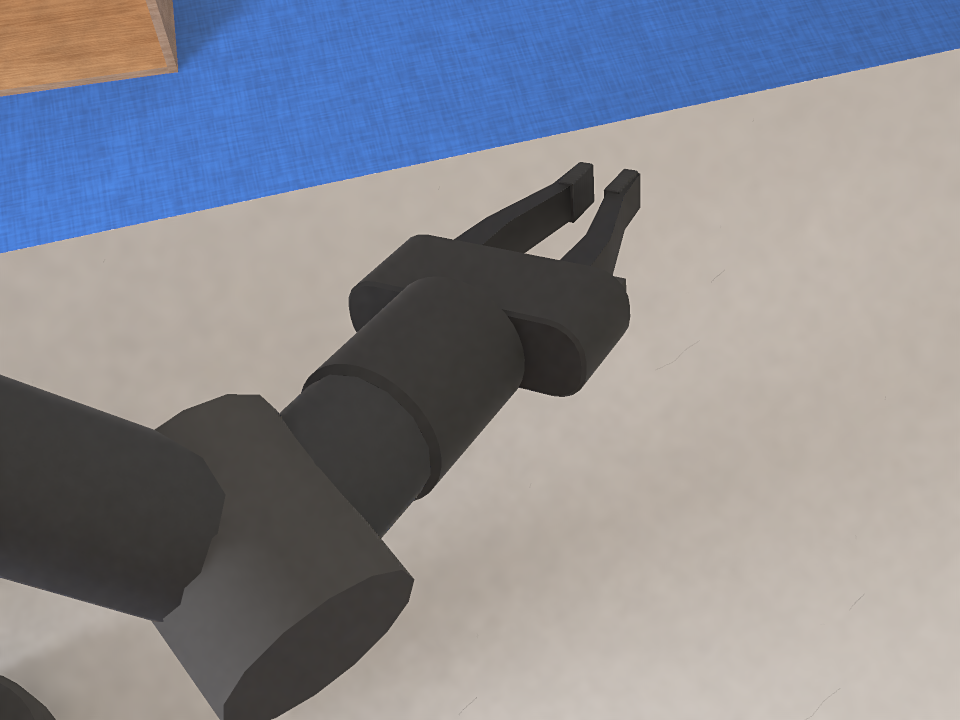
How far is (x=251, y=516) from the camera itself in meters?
0.387

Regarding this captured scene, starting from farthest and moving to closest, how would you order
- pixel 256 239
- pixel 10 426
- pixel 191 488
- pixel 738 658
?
1. pixel 256 239
2. pixel 738 658
3. pixel 191 488
4. pixel 10 426

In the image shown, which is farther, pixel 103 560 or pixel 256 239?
pixel 256 239

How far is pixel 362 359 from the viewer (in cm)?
45.7

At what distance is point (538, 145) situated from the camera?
0.835 metres

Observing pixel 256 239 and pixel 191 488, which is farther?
pixel 256 239

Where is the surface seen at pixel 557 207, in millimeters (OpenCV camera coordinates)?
(38, -74, 609)

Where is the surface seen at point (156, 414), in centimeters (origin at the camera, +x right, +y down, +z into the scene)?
(-19.1, 3.2, 73.9)

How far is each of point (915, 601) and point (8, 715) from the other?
1.562ft

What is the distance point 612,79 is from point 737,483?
1329 mm

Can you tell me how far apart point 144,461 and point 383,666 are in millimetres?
318

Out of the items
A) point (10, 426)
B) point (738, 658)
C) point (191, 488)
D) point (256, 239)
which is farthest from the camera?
point (256, 239)

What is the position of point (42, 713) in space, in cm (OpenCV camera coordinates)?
(-21.8, 17.6, 62.3)

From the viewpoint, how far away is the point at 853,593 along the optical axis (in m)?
0.683

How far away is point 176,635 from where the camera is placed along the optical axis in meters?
0.390

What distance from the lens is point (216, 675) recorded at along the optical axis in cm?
38.0

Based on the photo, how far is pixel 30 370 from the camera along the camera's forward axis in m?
0.754

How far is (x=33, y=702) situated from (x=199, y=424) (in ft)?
0.981

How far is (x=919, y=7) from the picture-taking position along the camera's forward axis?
201.1 centimetres

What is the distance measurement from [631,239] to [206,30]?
4.556ft

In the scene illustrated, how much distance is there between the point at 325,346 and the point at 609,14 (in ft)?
4.577

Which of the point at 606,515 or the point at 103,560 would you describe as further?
the point at 606,515

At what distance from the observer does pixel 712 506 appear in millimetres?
708
